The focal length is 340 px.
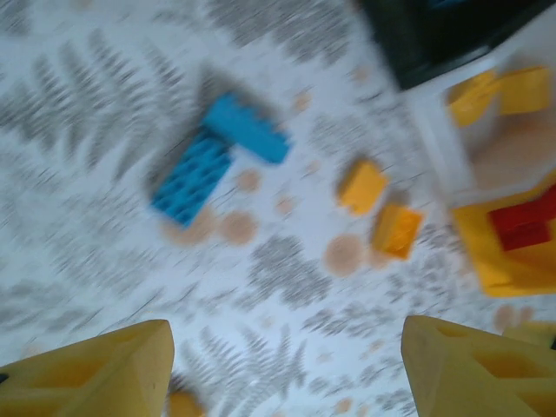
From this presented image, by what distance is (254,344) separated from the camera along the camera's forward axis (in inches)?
11.76

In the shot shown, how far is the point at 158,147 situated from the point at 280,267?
140 mm

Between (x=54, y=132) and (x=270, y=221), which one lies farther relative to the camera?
(x=270, y=221)

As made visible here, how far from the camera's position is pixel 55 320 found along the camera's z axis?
0.781 ft

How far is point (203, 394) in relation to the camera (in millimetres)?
289

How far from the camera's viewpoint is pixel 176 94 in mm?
245

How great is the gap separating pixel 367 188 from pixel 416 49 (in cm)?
11.6

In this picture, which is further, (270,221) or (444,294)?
(444,294)

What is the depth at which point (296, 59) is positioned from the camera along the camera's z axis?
10.74 inches

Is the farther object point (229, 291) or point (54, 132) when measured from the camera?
point (229, 291)

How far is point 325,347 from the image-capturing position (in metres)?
0.327

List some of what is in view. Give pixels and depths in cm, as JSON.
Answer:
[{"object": "white bin", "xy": [433, 138], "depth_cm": 29.2}]

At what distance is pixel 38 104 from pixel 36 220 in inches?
2.98

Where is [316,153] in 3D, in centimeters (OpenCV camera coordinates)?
(3.1, -4.8, 29.2)

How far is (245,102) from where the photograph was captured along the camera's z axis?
0.263 metres

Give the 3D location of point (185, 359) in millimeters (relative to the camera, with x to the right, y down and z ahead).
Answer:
(-79, 124, 278)

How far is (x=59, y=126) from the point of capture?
0.222m

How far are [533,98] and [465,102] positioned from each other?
0.078 m
